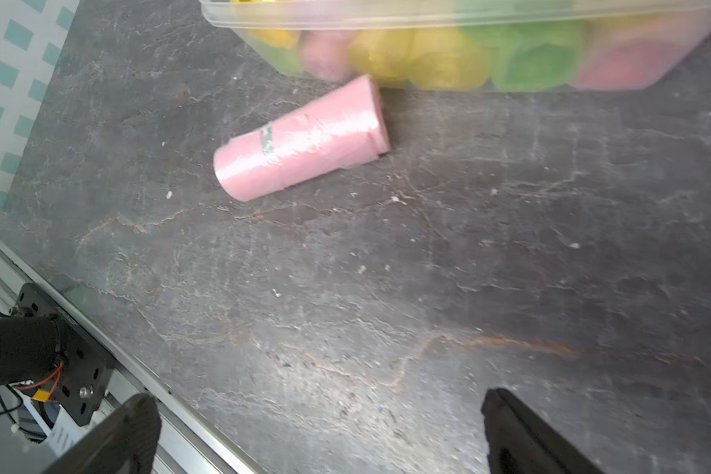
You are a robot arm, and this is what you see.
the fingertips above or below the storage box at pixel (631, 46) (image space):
Below.
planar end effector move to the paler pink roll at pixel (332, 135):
Right by 0.9 cm, up by 3.9 cm.
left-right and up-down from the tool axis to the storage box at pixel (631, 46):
Right by 15.5 cm, up by 9.0 cm.
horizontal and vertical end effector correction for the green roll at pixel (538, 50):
Right by 11.8 cm, up by 8.8 cm.
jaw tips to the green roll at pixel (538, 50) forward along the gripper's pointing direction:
14.1 cm.
